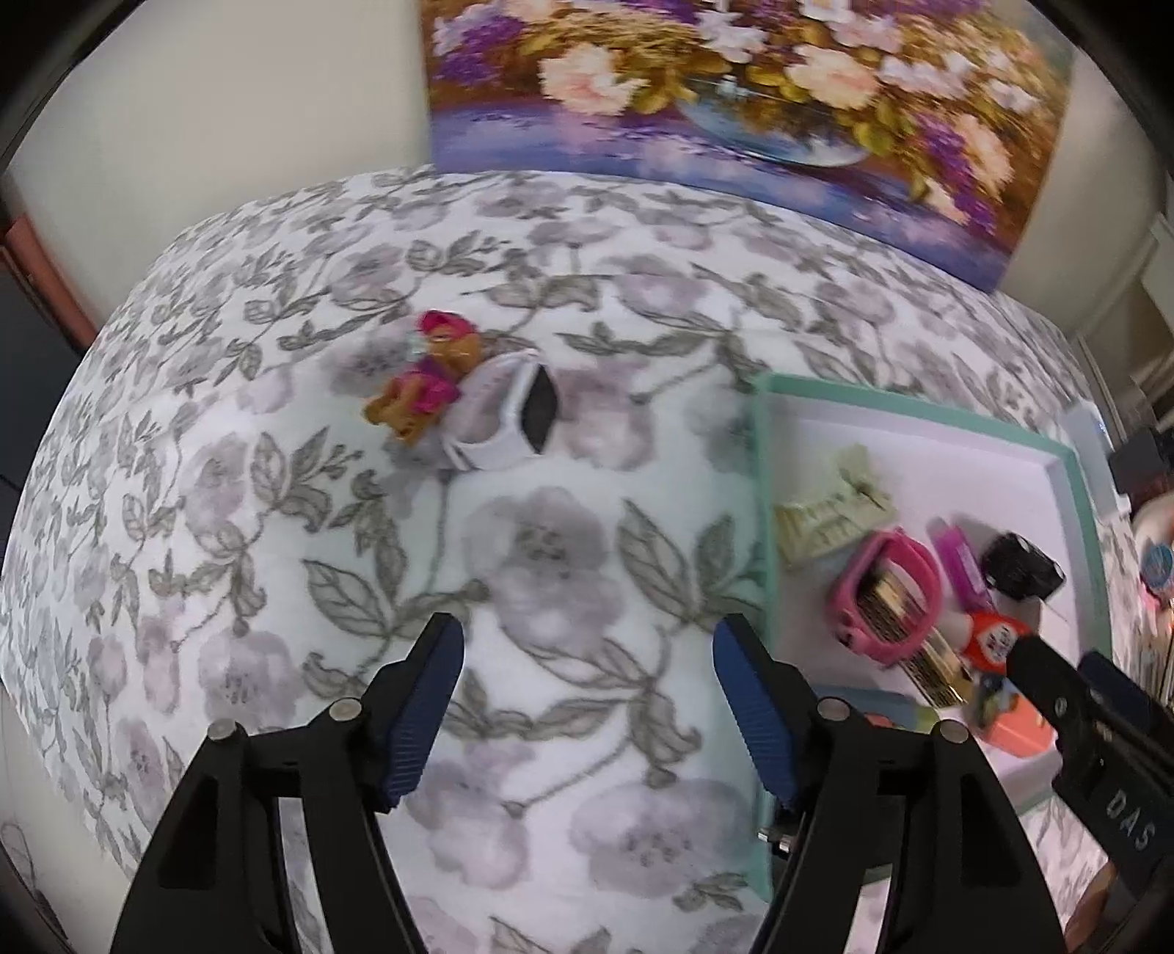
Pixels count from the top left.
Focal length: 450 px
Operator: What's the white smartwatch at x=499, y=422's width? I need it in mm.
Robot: 58 mm
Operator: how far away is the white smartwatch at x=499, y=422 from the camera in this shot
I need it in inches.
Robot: It's about 8.1 in away.
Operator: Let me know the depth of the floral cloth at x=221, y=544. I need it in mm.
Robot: Roughly 193 mm.
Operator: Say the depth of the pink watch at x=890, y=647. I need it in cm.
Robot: Close to 14.2 cm.
